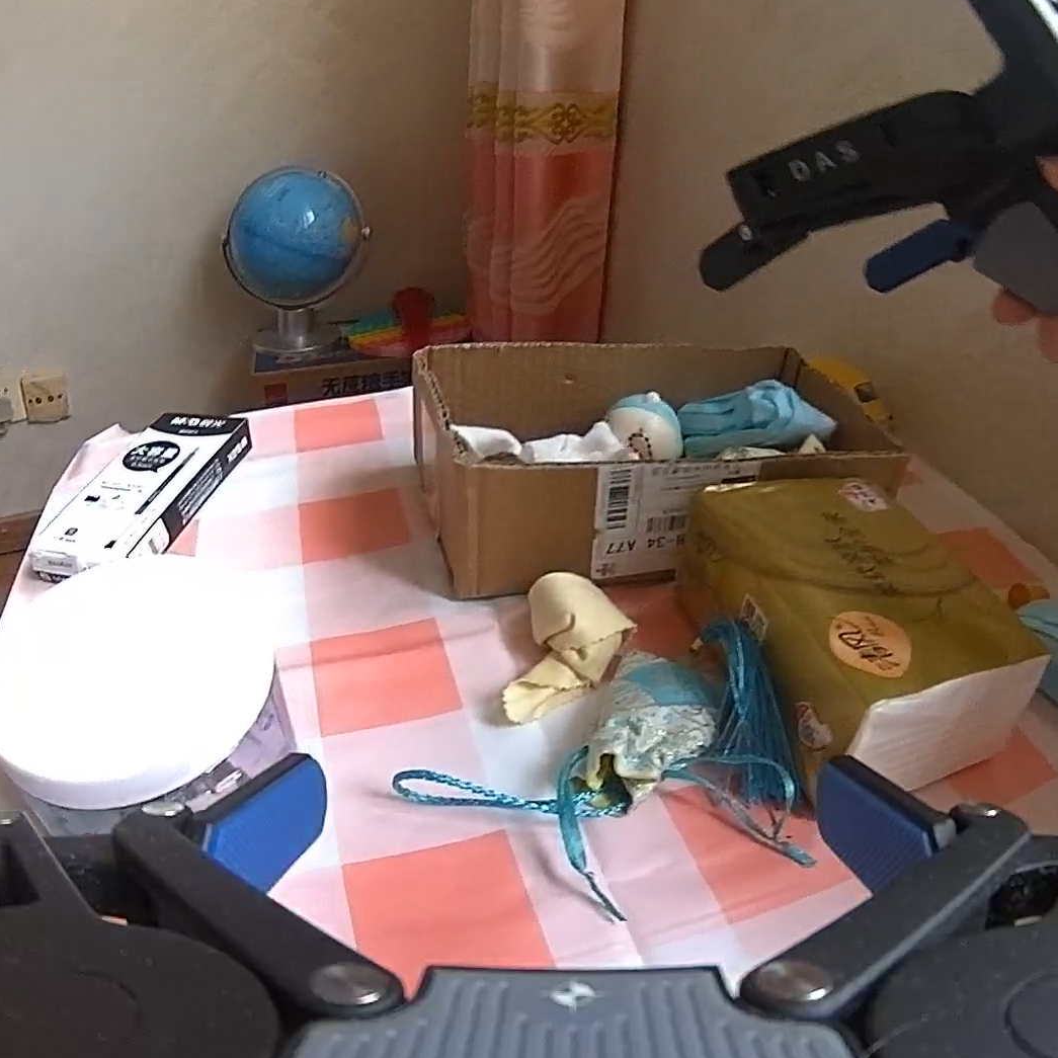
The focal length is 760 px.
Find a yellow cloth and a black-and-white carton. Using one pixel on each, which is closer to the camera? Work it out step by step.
Yellow cloth: at (576, 638), depth ≈ 28.7 cm
Black-and-white carton: at (146, 491), depth ≈ 35.8 cm
Compare the depths: 28.7 < 35.8
Closer: yellow cloth
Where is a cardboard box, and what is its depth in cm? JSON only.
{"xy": [520, 511], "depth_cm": 30.6}
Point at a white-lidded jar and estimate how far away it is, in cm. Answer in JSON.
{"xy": [126, 683], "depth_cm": 18.9}
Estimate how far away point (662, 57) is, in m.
0.70
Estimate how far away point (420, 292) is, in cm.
122.1
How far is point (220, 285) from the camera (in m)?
1.09
